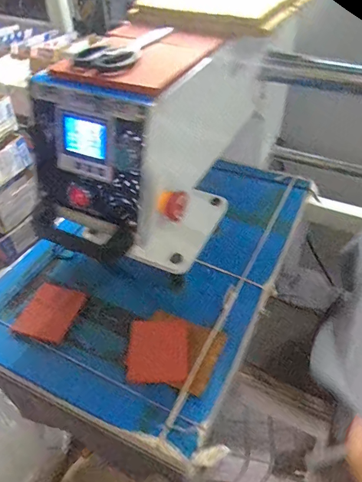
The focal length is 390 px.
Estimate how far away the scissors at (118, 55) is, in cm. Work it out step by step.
Edge pixels: (73, 59), (171, 33)
Actual size parallel to the image plane ≈ 11.9 cm
Apparent size = sqrt((171 - 73)^2 + (59 - 33)^2) = 101 px
Depth = focal length * actual size / apparent size = 390 * 11.9 / 101 = 46.0 cm
